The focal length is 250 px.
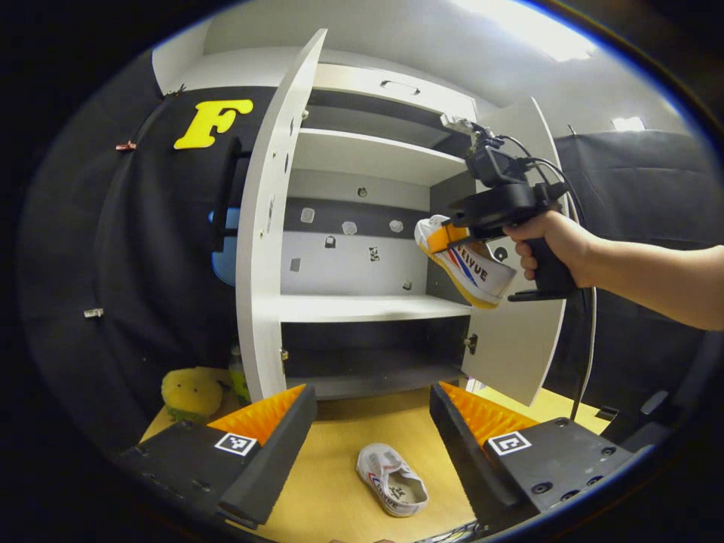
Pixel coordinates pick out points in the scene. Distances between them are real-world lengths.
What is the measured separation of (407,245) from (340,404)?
605 mm

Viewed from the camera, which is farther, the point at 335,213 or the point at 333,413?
the point at 335,213

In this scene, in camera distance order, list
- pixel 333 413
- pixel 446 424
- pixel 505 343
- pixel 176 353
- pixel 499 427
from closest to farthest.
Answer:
pixel 499 427, pixel 446 424, pixel 505 343, pixel 333 413, pixel 176 353

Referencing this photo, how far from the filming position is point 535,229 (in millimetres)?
206

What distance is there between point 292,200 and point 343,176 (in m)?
0.187

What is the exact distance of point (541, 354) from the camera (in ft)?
1.097

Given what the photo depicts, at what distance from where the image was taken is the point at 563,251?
179 millimetres

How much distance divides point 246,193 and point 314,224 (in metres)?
0.539

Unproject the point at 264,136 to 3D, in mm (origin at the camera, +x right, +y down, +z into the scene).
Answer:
(-95, -145, 183)

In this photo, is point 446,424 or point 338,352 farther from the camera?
point 338,352

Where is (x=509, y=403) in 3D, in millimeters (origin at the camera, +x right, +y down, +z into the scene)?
(427, 443, 506)

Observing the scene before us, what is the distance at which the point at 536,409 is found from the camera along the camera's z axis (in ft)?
1.459

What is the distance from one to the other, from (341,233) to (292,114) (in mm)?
492

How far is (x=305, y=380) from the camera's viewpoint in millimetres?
491

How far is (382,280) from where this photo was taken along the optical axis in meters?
0.787

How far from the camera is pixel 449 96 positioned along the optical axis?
49.1cm

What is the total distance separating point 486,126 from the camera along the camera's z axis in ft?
1.565

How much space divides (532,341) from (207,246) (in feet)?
3.084

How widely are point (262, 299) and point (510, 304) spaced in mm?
463

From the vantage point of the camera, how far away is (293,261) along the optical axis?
70.7 centimetres

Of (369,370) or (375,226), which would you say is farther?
(375,226)

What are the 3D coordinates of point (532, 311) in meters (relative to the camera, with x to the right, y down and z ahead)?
(0.329, 0.089, 0.375)

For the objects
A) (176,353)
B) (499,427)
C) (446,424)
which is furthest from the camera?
(176,353)
